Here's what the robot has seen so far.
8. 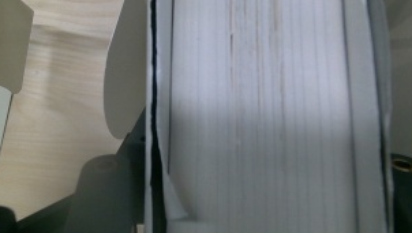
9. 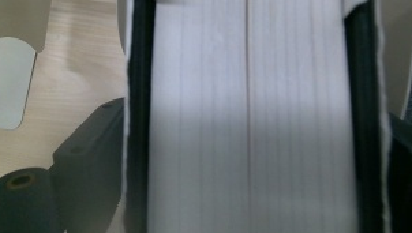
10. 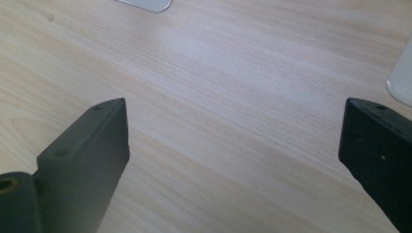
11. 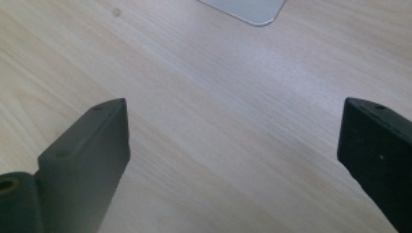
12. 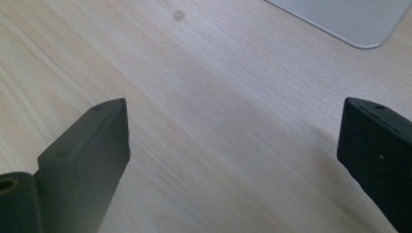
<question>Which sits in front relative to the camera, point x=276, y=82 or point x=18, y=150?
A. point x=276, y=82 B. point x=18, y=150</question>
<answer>A</answer>
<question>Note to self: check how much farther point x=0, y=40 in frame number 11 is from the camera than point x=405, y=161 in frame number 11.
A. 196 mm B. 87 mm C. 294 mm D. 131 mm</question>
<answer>D</answer>
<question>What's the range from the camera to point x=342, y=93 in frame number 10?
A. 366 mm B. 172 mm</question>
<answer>B</answer>
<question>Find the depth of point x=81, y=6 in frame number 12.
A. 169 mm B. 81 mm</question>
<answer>A</answer>
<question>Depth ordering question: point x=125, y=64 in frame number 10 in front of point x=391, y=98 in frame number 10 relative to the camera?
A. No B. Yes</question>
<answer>A</answer>
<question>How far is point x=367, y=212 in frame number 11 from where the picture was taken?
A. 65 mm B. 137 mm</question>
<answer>B</answer>
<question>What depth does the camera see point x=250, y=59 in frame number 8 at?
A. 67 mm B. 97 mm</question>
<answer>A</answer>
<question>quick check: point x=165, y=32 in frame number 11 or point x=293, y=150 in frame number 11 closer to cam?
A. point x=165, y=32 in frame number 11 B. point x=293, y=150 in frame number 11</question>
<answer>B</answer>
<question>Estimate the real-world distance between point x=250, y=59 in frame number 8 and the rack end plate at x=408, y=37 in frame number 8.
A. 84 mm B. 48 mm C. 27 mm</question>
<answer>A</answer>
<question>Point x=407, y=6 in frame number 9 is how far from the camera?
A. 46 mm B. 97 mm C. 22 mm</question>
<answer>B</answer>
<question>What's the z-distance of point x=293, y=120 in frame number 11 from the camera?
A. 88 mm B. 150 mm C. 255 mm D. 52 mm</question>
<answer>B</answer>
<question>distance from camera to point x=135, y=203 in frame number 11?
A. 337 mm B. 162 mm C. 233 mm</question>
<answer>B</answer>
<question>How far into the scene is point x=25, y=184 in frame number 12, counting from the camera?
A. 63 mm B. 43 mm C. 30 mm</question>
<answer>A</answer>
